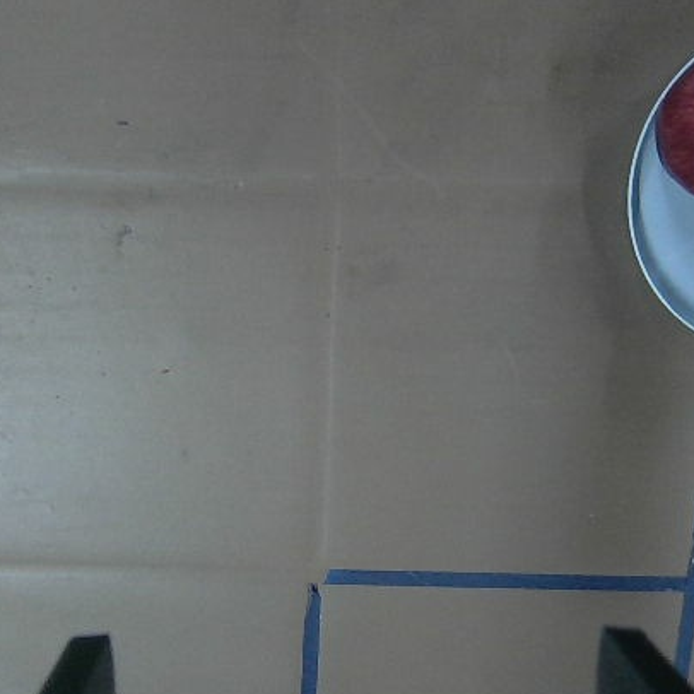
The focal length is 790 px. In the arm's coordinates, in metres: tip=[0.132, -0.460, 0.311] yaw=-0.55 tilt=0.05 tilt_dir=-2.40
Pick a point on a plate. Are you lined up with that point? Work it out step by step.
Plate: pixel (677, 228)
Where the gripper would land: (322, 388)
Error right in the picture ≈ 0.198 m
Error up in the picture ≈ 0.090 m
Picture right, in the arm's axes = (cos(yaw), sin(yaw)) = (cos(-0.55), sin(-0.55)) = (0.853, -0.523)
Picture up, in the arm's axes = (-sin(yaw), cos(yaw)) = (0.523, 0.853)
Move = error right × picture right + error up × picture up = 0.198 × (0.853, -0.523) + 0.090 × (0.523, 0.853) = (0.216, -0.027) m
Target = tip + move = (0.132, -0.460) + (0.216, -0.027) = (0.348, -0.487) m
Length of the move = √(0.216² + (-0.027)²) = 0.218 m
Lined up (within 0.02 m)? 0.218 ≥ 0.02, so no
